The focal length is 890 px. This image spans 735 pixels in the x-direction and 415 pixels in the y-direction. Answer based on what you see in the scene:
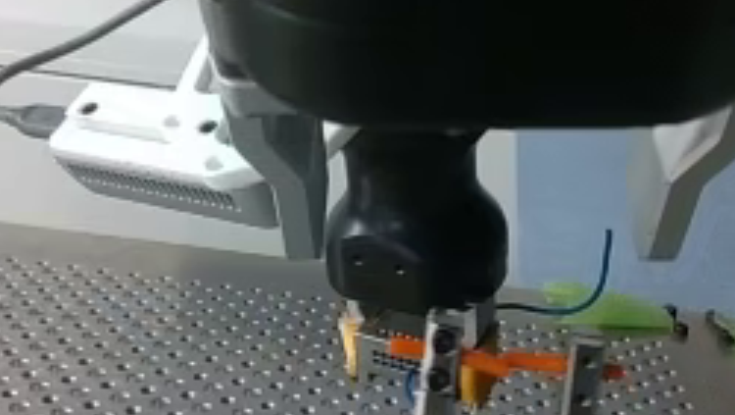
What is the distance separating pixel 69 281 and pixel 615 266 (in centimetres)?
40.8

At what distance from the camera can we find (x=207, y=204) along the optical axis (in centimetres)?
25.8

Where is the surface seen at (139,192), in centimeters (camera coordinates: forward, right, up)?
(26.8, -6.7, 0.4)

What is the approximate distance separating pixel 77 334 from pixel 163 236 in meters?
0.652

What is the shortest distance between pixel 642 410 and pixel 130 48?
822mm

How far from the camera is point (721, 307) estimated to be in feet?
2.145

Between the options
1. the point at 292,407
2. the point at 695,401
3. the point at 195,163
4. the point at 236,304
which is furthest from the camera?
the point at 236,304

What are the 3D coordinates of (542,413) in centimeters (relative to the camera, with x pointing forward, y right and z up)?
(46.6, 9.2, -10.8)

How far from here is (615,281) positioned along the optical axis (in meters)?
0.688

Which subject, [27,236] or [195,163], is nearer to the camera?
[195,163]

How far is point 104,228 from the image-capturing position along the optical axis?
3.810 feet

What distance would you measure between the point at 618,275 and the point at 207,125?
1.679 ft

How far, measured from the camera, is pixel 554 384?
1.635ft

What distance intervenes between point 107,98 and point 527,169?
0.689m

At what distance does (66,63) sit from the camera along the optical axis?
43.96 inches

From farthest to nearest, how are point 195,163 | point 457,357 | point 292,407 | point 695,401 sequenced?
point 695,401 → point 292,407 → point 195,163 → point 457,357

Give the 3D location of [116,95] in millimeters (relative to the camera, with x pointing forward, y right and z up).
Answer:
(269, -74, 33)

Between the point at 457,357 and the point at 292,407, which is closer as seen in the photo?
the point at 457,357

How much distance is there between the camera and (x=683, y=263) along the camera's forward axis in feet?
2.311

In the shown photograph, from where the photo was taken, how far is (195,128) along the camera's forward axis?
0.252 m

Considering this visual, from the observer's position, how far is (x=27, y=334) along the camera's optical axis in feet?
1.646

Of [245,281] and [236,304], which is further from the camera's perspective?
[245,281]

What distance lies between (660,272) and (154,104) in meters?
0.527
